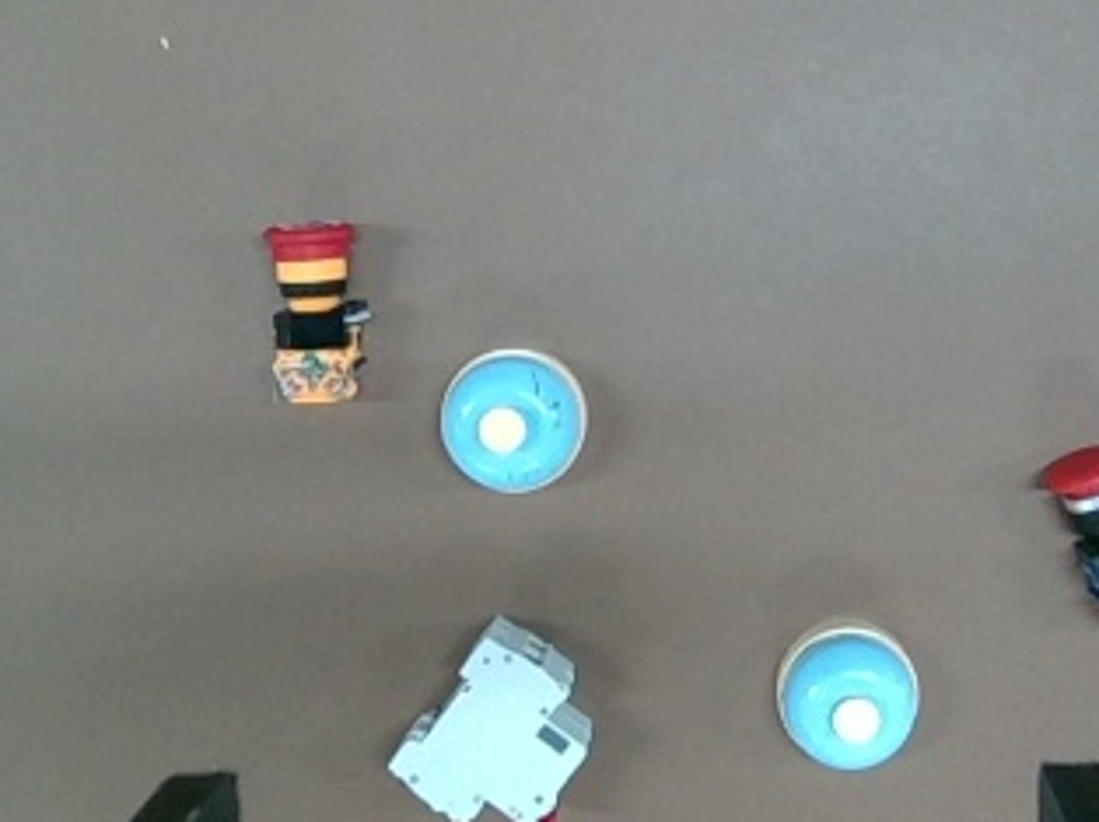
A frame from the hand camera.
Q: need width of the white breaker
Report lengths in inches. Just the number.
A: 3.3
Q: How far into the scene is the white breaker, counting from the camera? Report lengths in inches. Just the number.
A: 22.9
